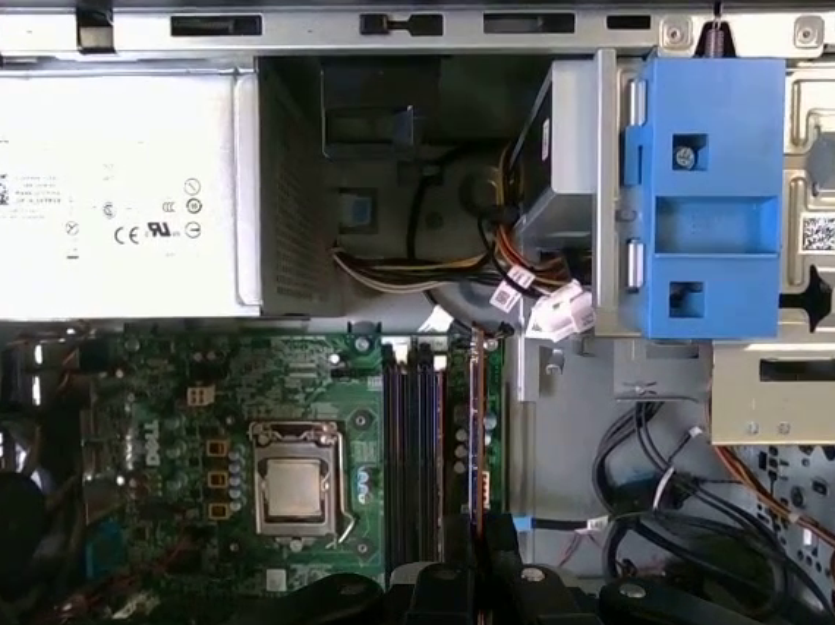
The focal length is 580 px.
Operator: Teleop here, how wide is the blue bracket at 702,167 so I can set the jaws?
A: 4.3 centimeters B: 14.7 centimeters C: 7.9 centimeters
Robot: A
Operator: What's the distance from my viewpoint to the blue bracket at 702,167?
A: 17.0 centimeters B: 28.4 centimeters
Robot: A
